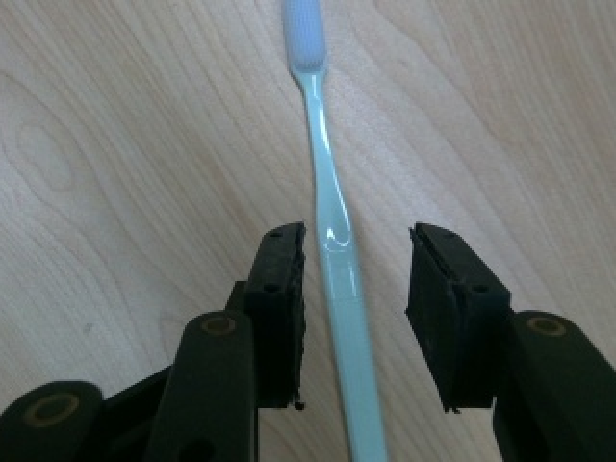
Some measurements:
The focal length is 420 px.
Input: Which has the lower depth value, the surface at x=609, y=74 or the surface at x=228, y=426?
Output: The surface at x=228, y=426.
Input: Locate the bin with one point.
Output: No bin in view, so I can't say.
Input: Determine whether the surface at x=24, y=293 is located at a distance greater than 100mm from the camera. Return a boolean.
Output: True
